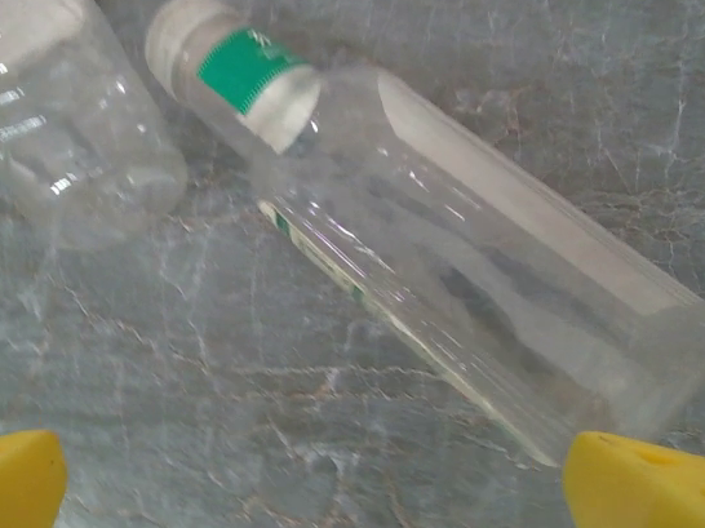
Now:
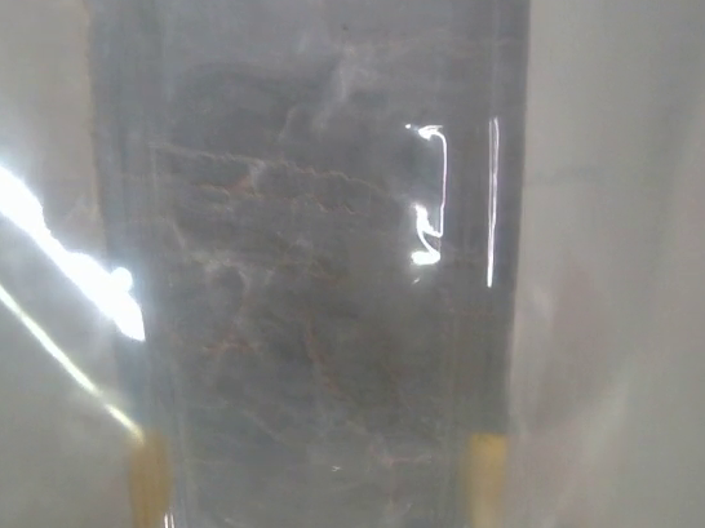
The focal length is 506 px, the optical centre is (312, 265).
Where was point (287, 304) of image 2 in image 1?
[373, 479]
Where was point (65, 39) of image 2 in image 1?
[183, 304]
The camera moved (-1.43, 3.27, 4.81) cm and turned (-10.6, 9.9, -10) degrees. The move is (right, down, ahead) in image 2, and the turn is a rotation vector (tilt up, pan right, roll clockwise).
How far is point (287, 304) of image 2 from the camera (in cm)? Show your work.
Same point in image 1: (373, 479)
Lens distortion: small
Without the rotation = (373, 479) rotated by (10.6, -9.9, 10) degrees = (256, 375)
Disparity in y = 375 − 304 = 71 px
Pixels from centre = 375 − 265 = 110 px
Depth = (focal length × move down − pixels from centre × move ahead) / disparity = (506 × 3.27 − 110 × 4.81) / 71 = (1654.62 − 529.1) / 71 = 1125.52 / 71 = 15.9 cm
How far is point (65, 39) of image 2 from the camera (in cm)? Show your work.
Same point in image 1: (183, 304)
Lens distortion: small
Without the rotation = (183, 304) rotated by (10.6, -9.9, 10) degrees = (87, 177)
Disparity in y = 177 − 39 = 138 px
Pixels from centre = 177 − 265 = -88 px
Depth = (focal length × move down − pixels from centre × move ahead) / disparity = (506 × 3.27 − (-88) × 4.81) / 138 = (1654.62 − (-423.28)) / 138 = 2077.9 / 138 = 15.1 cm
